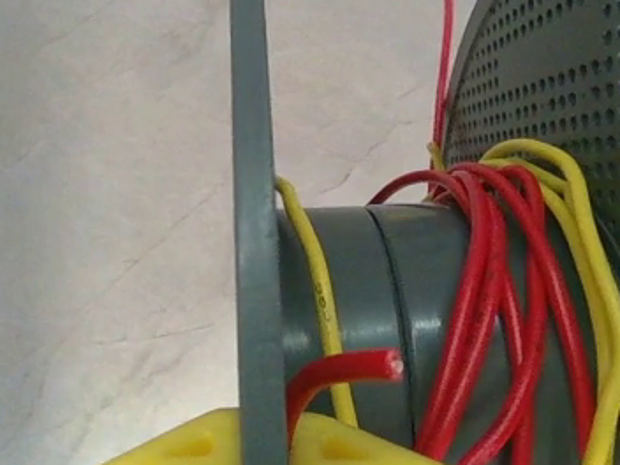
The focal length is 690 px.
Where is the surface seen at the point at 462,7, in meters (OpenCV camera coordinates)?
(0.096, -0.142, 0.435)

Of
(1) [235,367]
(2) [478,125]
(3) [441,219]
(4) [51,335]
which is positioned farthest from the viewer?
(1) [235,367]

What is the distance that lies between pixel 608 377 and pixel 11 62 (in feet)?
1.11

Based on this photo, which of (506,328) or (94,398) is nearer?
(506,328)

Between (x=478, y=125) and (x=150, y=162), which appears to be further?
(x=150, y=162)

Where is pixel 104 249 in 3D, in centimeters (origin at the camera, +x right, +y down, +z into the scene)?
(-10.6, 0.9, 35.2)

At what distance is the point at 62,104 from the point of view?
35.8 cm

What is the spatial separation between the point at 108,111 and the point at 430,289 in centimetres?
28.5

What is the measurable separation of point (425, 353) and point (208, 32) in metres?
0.31

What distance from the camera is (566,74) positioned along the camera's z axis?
13.1 cm

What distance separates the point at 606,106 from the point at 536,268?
3.0cm

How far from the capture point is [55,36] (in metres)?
0.36

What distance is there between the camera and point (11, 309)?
33.5cm

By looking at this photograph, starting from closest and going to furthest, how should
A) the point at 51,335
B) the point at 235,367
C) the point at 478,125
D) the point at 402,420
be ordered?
the point at 402,420, the point at 478,125, the point at 51,335, the point at 235,367

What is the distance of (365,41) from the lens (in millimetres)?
413

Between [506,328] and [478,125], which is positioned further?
[478,125]

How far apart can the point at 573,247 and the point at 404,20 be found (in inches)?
13.01

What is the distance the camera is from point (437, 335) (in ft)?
0.39

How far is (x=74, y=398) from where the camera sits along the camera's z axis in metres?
0.34

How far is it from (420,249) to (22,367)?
0.879 feet

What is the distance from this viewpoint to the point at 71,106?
35.9 centimetres

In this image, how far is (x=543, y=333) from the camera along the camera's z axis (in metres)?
0.12

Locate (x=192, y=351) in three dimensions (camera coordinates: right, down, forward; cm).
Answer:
(-6.1, 6.1, 35.6)
